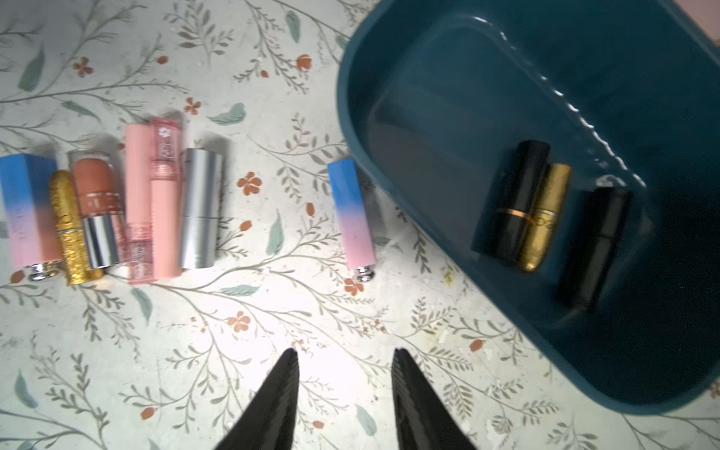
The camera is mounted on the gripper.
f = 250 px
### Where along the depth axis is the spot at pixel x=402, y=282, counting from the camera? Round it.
19 cm

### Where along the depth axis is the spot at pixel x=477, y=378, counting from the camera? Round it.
19 cm

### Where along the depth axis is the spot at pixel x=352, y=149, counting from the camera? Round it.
12 cm

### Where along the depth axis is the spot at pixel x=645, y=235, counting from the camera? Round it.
19 cm

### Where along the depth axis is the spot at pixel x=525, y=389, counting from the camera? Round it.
19 cm

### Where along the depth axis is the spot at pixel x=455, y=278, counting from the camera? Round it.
19 cm

